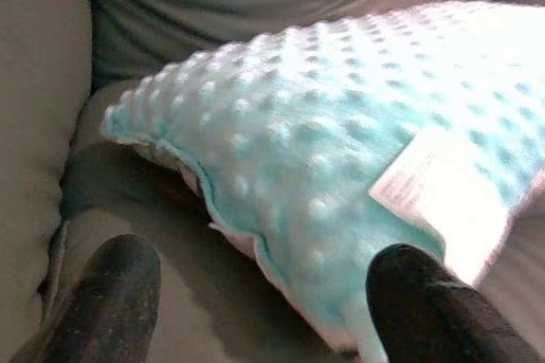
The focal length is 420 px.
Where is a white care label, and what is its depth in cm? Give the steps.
Position in the image: (433, 186)
Endpoints: (402, 152), (501, 243)
Size in the image = sqrt((501 - 402)^2 + (243 - 152)^2) = 134 px
Actual size ≈ 5.9 cm
Depth = focal length * actual size / size in the image = 420 * 5.9 / 134 = 18.5 cm
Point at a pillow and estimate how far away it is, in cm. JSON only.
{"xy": [289, 123], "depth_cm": 20.3}
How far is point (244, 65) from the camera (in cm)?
24.1
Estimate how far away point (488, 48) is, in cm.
26.5
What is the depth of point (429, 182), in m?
0.184
